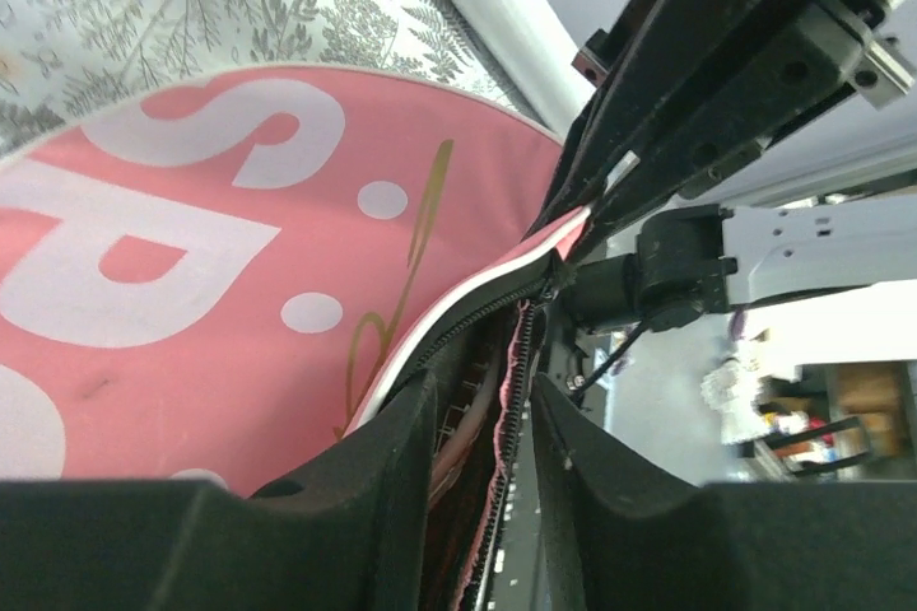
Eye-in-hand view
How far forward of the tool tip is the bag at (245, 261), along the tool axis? 5.1 centimeters
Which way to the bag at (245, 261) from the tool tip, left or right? left
